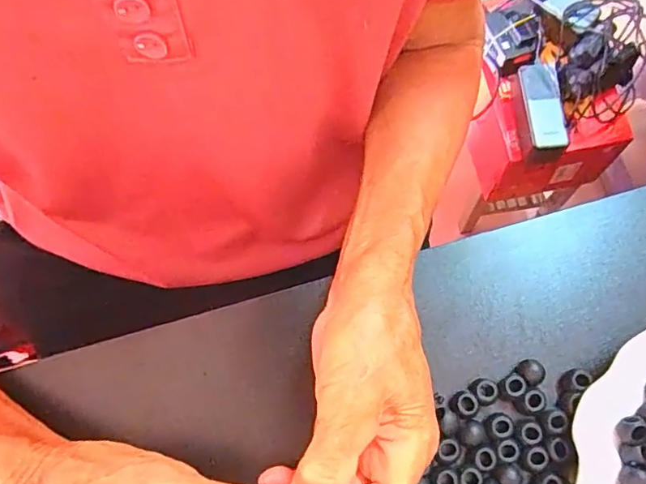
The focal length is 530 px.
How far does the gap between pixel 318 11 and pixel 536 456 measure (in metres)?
0.247

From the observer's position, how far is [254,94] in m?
0.287

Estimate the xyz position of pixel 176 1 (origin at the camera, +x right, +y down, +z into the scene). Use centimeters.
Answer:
(-5.5, -9.1, 23.0)

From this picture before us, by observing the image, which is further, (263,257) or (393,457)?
(263,257)

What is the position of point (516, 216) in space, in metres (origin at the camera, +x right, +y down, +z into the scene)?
(0.446, -0.053, 1.169)

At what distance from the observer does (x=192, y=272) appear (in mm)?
429

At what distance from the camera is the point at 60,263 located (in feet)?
1.552

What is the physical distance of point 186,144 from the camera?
1.031 ft

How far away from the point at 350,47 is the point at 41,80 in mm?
143

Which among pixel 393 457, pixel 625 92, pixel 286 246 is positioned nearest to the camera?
pixel 393 457

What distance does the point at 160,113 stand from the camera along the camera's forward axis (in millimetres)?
291

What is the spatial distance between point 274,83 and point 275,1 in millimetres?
45

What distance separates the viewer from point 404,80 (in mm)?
341

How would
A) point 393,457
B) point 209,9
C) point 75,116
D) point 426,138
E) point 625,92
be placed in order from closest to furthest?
point 393,457 < point 209,9 < point 75,116 < point 426,138 < point 625,92

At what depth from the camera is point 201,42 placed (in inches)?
9.76

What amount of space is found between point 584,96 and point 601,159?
0.130 meters

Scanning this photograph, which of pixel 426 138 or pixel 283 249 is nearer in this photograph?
pixel 426 138

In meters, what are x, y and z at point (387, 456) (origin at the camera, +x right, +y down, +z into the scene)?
(0.029, 0.094, 0.218)

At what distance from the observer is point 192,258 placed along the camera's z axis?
412 millimetres

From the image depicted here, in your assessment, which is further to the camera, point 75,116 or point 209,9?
point 75,116

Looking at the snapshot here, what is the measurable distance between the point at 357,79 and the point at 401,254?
11.1cm

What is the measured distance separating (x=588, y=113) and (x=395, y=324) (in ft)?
2.317

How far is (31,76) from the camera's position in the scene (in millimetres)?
256
